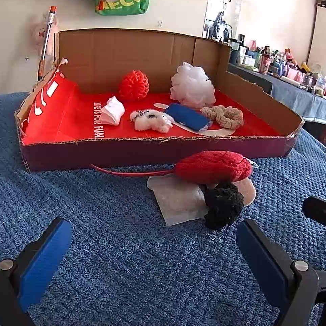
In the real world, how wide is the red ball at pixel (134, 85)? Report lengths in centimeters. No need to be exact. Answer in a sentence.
The estimated width of the red ball at pixel (134, 85) is 5 cm.
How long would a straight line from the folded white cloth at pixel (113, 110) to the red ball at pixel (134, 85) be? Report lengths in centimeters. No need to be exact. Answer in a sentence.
Between the folded white cloth at pixel (113, 110) and the red ball at pixel (134, 85), the distance is 9 cm.
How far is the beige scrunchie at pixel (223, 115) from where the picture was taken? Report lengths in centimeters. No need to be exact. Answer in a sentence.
The beige scrunchie at pixel (223, 115) lies at roughly 33 cm from the camera.
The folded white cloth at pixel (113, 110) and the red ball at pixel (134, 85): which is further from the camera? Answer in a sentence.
Between the folded white cloth at pixel (113, 110) and the red ball at pixel (134, 85), the more distant from the lens is the red ball.
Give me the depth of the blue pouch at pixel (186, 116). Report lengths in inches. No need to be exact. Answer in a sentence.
The blue pouch at pixel (186, 116) is at a depth of 13 in.
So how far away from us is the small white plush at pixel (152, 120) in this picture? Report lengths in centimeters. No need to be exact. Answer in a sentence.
In this image, the depth of the small white plush at pixel (152, 120) is roughly 28 cm.
